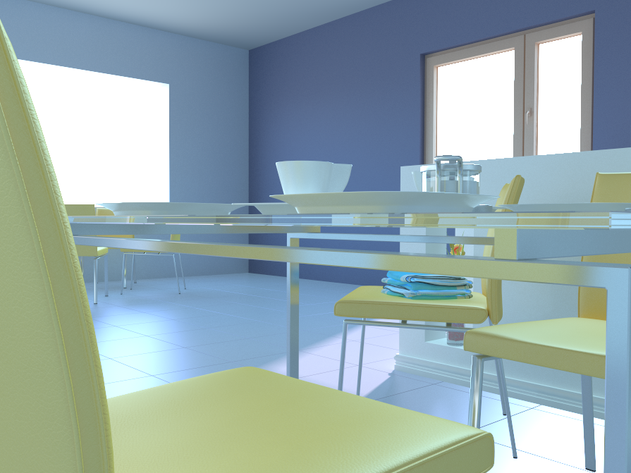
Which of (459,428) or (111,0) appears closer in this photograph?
(459,428)

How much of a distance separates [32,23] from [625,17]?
475cm

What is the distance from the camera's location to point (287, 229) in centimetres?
157

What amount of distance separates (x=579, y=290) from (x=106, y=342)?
90.5 inches

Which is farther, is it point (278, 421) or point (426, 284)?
point (426, 284)

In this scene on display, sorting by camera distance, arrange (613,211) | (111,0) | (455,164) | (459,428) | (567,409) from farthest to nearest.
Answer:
(111,0) > (567,409) > (455,164) > (459,428) > (613,211)

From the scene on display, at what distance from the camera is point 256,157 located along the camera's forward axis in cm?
695

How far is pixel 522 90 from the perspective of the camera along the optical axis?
451cm

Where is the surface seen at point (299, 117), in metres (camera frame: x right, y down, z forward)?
(-0.16, -1.21, 6.37)

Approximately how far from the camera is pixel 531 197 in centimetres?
201

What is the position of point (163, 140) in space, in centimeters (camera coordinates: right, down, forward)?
(-157, -99, 651)

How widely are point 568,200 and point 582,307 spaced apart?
62 centimetres

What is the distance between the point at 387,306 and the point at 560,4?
11.5 feet

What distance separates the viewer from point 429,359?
2.34 meters

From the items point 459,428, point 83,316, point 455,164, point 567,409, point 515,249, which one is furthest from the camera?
point 567,409

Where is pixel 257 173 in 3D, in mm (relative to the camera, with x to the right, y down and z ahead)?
(-639, -702, 6939)

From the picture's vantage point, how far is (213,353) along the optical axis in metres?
2.76

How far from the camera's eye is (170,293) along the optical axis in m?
5.05

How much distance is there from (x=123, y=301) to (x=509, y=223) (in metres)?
4.42

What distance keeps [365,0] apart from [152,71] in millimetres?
2275

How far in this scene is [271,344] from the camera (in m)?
2.97

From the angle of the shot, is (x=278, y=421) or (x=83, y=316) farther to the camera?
(x=278, y=421)

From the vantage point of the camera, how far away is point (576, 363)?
100cm
